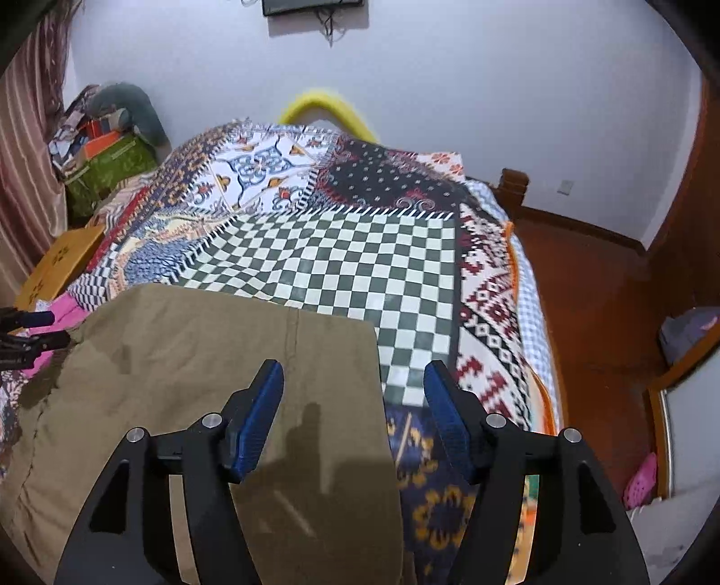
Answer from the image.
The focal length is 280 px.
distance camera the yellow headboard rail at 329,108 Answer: 98.9cm
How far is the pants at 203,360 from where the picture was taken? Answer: 16.4cm
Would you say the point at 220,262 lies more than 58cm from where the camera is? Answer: Nope
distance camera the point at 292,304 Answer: 25.0cm
